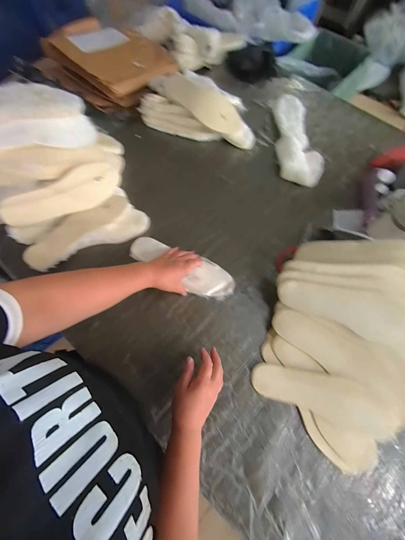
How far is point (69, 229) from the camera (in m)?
0.536
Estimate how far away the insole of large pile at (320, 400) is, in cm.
43.9
